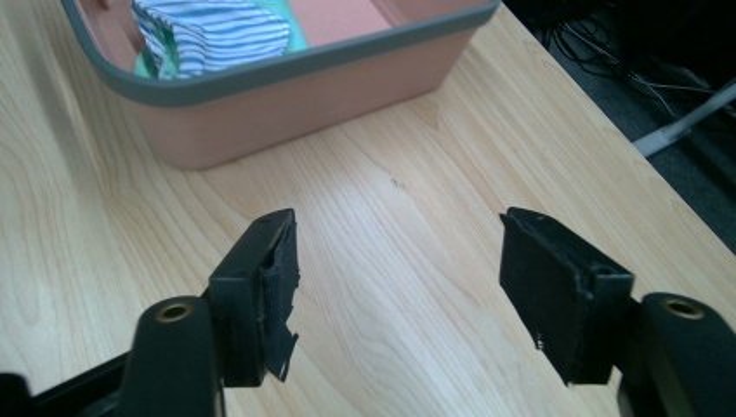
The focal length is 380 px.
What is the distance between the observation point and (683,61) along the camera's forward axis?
1.631 meters

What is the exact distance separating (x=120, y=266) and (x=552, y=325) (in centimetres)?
23.0

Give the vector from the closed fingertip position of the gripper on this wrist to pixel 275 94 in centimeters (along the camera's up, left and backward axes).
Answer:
(7.3, 6.3, -10.9)

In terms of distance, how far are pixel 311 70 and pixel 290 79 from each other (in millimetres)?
13

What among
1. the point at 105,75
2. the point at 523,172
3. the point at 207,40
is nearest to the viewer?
the point at 105,75

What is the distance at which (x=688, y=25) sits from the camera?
3.865ft

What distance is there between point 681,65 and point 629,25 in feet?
1.350

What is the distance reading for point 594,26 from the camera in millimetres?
1666

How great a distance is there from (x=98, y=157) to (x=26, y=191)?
0.138 ft

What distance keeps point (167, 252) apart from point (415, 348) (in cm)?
16.3

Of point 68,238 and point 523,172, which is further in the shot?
point 523,172

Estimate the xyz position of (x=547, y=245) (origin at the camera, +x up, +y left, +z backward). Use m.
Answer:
(-0.008, -0.038, -0.080)

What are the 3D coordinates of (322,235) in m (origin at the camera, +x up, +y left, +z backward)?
(-0.018, 0.030, -0.254)

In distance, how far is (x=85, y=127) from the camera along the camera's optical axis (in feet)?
0.825

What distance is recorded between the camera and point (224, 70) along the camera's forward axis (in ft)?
0.612

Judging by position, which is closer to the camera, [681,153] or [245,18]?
[245,18]

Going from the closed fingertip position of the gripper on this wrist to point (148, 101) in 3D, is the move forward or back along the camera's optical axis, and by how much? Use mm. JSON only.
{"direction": "forward", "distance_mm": 68}

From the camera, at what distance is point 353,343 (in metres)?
0.227

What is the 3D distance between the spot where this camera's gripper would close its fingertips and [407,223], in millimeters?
162

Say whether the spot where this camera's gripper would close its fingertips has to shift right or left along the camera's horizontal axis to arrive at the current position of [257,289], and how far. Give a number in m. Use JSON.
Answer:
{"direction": "left", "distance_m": 0.029}

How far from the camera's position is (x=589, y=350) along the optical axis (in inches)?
2.78

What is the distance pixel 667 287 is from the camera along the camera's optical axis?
300 millimetres

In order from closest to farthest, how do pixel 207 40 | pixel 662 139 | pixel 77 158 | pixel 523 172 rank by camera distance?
pixel 77 158 → pixel 207 40 → pixel 523 172 → pixel 662 139

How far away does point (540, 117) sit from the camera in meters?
0.356

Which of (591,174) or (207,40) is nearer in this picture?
(207,40)

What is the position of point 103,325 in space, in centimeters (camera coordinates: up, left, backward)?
(-6.4, 14.3, -20.3)
